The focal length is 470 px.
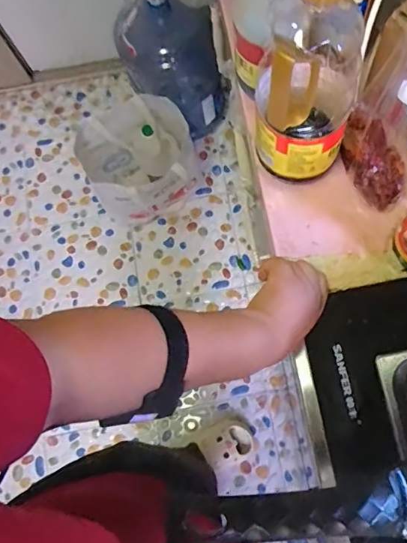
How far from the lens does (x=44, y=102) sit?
157.3 cm

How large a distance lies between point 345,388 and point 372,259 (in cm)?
15.0

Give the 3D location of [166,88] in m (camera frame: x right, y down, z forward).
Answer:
(-0.093, -0.506, 1.321)

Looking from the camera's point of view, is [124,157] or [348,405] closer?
[348,405]

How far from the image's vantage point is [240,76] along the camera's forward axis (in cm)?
56.9

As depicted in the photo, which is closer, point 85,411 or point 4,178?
point 85,411

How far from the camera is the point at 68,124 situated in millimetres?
1539

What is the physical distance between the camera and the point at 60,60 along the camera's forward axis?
1704 mm

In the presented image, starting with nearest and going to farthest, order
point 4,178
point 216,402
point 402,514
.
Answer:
point 402,514 → point 216,402 → point 4,178

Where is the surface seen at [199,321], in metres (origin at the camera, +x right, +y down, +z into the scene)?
(-0.001, 0.043, 0.414)

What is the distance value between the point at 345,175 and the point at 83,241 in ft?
3.313

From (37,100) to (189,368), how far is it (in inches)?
56.01

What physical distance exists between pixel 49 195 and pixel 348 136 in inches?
45.06

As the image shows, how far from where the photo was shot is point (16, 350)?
0.313 meters

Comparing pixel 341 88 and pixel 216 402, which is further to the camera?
pixel 216 402

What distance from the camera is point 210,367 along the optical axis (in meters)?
0.410

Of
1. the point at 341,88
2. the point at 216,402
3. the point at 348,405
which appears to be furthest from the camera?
the point at 216,402

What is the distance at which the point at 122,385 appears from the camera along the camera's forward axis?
0.358m

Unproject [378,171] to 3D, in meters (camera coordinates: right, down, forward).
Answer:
(0.200, -0.114, 0.510)

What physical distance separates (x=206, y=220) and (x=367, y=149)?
2.945ft

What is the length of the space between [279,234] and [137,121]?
2.401 ft

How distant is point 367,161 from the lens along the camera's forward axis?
0.513 m

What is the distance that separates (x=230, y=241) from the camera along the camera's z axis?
4.526 feet
